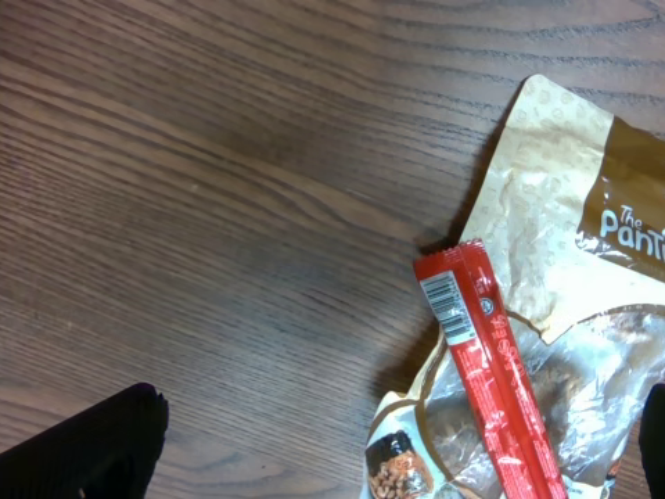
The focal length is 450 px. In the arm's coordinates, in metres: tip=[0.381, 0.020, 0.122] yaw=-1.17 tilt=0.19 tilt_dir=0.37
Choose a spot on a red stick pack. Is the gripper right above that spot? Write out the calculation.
Red stick pack: at (456, 277)
Where the gripper would land: (392, 251)
Offset right in the picture ≈ 0.029 m
Offset up in the picture ≈ -0.007 m
Picture right, in the arm's axes = (cos(yaw), sin(yaw)) = (cos(-1.17), sin(-1.17)) = (0.390, -0.921)
Picture up, in the arm's axes = (-sin(yaw), cos(yaw)) = (0.921, 0.390)
Move = offset right × picture right + offset up × picture up = 0.029 × (0.390, -0.921) + (-0.007) × (0.921, 0.390) = (0.005, -0.029) m
Goal = tip + move = (0.381, 0.020) + (0.005, -0.029) = (0.386, -0.009) m
Length of the move = √(0.005² + (-0.029)²) = 0.029 m
Lined up (within 0.02 m)? 0.029 ≥ 0.02, so no
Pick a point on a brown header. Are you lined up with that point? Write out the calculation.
Brown header: at (660, 203)
Where the gripper would land: (392, 251)
Offset right in the picture ≈ 0.116 m
Offset up in the picture ≈ 0.028 m
Picture right, in the arm's axes = (cos(yaw), sin(yaw)) = (cos(-1.17), sin(-1.17)) = (0.390, -0.921)
Picture up, in the arm's axes = (-sin(yaw), cos(yaw)) = (0.921, 0.390)
Move = offset right × picture right + offset up × picture up = 0.116 × (0.390, -0.921) + 0.028 × (0.921, 0.390) = (0.071, -0.096) m
Goal = tip + move = (0.381, 0.020) + (0.071, -0.096) = (0.452, -0.076) m
Length of the move = √(0.071² + (-0.096)²) = 0.119 m
Lined up (within 0.02 m)? 0.119 ≥ 0.02, so no
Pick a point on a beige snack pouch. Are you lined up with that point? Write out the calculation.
Beige snack pouch: at (640, 241)
Where the gripper would land: (392, 251)
Offset right in the picture ≈ 0.106 m
Offset up in the picture ≈ 0.013 m
Picture right, in the arm's axes = (cos(yaw), sin(yaw)) = (cos(-1.17), sin(-1.17)) = (0.390, -0.921)
Picture up, in the arm's axes = (-sin(yaw), cos(yaw)) = (0.921, 0.390)
Move = offset right × picture right + offset up × picture up = 0.106 × (0.390, -0.921) + 0.013 × (0.921, 0.390) = (0.053, -0.093) m
Goal = tip + move = (0.381, 0.020) + (0.053, -0.093) = (0.434, -0.073) m
Length of the move = √(0.053² + (-0.093)²) = 0.107 m
Lined up (within 0.02 m)? 0.107 ≥ 0.02, so no
